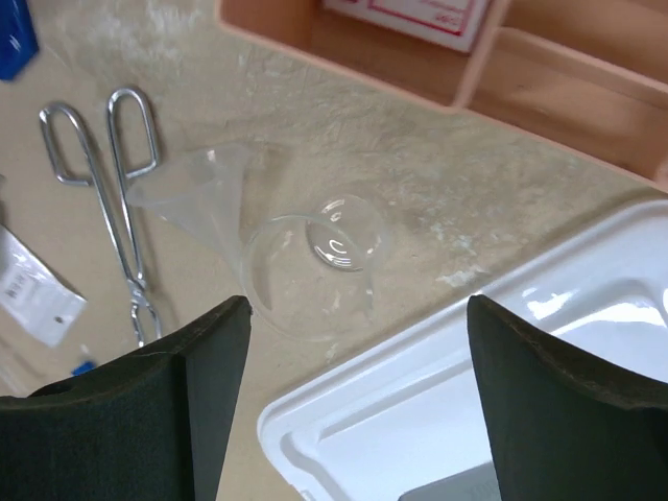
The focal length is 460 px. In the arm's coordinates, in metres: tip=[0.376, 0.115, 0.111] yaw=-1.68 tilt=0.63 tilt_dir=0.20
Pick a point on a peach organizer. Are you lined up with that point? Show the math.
Peach organizer: pixel (651, 82)
Going straight down, the gripper lands at: (401, 232)
Gap right in the image: about 0.089 m
Gap up in the image: about 0.070 m
Image right, in the arm's axes = (cos(yaw), sin(yaw)) = (cos(-1.68), sin(-1.68)) = (-0.109, -0.994)
Image up, in the arm's axes = (-sin(yaw), cos(yaw)) = (0.994, -0.109)
Move = gap right * image right + gap up * image up = 0.089 * (-0.109, -0.994) + 0.070 * (0.994, -0.109) = (0.060, -0.096) m
Goal = tip + move = (0.376, 0.115) + (0.060, -0.096) = (0.436, 0.019) m
Distance to move = sqrt(0.060^2 + (-0.096)^2) = 0.113 m
Lined up (within 0.02 m)? 0.113 >= 0.02, so no
